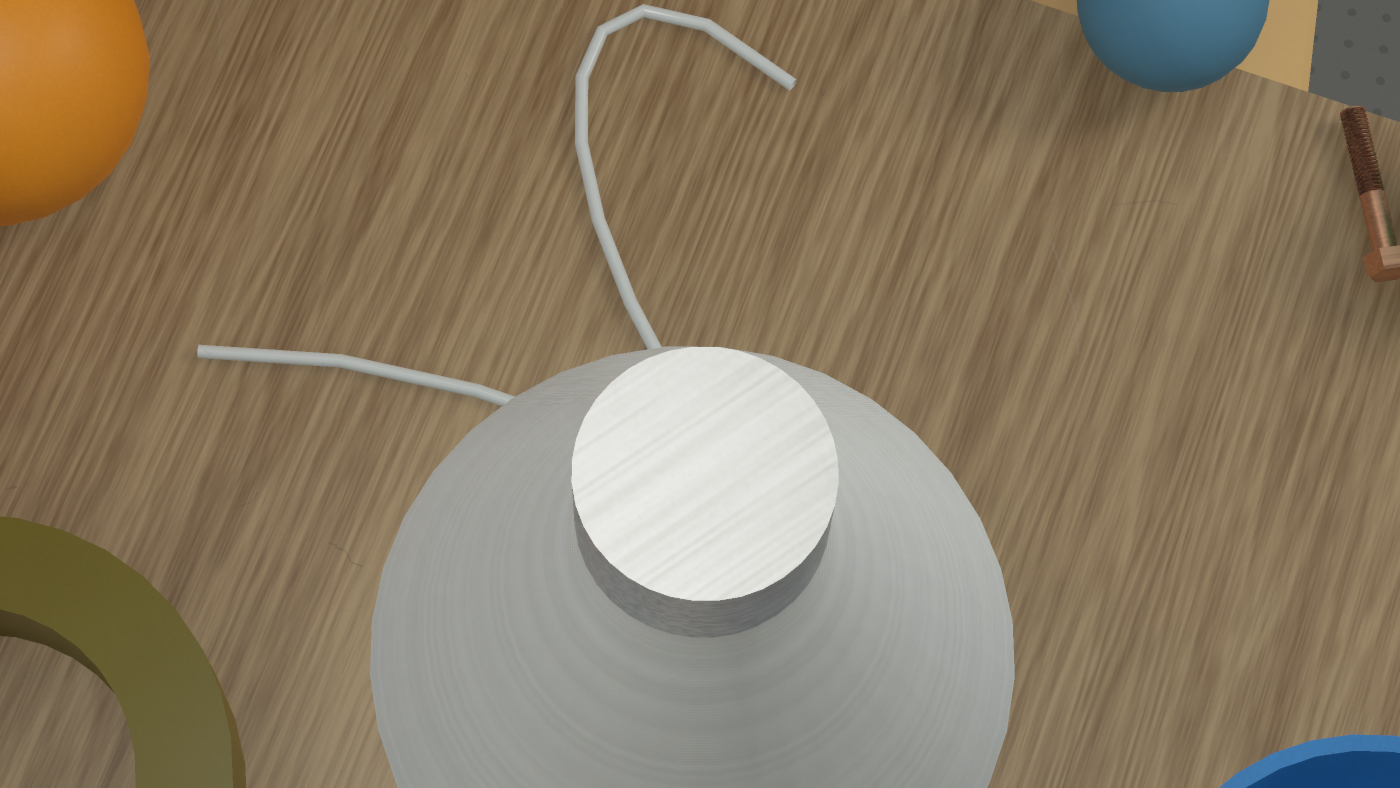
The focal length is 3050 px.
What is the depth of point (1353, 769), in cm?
55.6
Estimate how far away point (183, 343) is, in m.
0.676
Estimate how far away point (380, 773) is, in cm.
64.5
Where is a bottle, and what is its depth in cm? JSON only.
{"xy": [692, 592], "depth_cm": 33.7}
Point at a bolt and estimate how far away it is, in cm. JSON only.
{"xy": [1371, 197], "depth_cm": 68.6}
